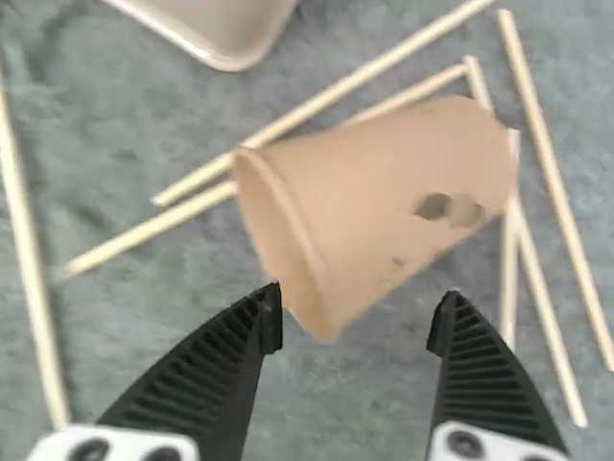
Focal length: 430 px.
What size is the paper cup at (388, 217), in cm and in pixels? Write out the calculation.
Actual size ≈ 9.9 cm
Edges: (256, 252), (513, 185)
Size in pixels = √((513 − 256)² + (252 − 185)²) = 266 px
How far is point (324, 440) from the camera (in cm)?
19.6
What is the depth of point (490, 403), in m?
0.086
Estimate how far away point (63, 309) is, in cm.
17.4
